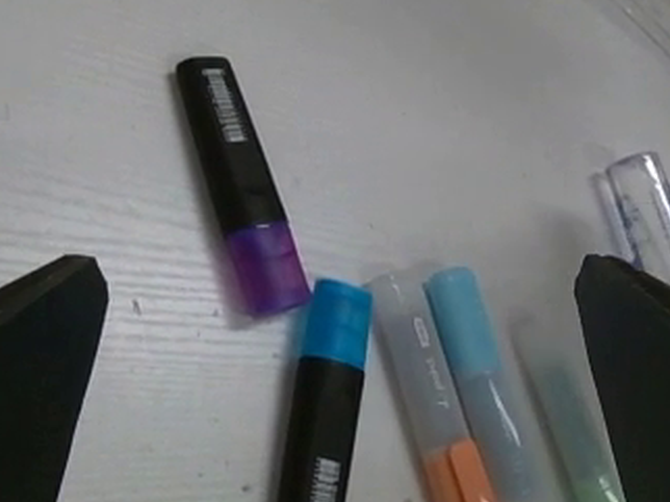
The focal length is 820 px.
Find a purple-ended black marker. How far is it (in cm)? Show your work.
Position in the image: (242, 190)
Edge pixels: (197, 56), (282, 311)
Span in pixels = sqrt((282 - 197)^2 + (311 - 56)^2) = 269 px
Actual span: about 10.5 cm
Depth = focal length * actual span / span in pixels = 820 * 10.5 / 269 = 32.0 cm
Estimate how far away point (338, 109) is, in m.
0.372
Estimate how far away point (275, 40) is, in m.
0.365
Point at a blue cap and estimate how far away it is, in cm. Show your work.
Position in the image: (338, 307)
Edge pixels: (332, 358), (344, 284)
Span in pixels = sqrt((344 - 332)^2 + (358 - 284)^2) = 75 px
Actual span: about 2.9 cm
Depth = focal length * actual span / span in pixels = 820 * 2.9 / 75 = 31.7 cm
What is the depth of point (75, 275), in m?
0.139
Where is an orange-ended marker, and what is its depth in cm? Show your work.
Position in the image: (462, 498)
Edge pixels: (409, 425), (461, 408)
Span in pixels = sqrt((461 - 409)^2 + (425 - 408)^2) = 55 px
Actual span: about 2.2 cm
Depth = focal length * actual span / span in pixels = 820 * 2.2 / 55 = 32.8 cm
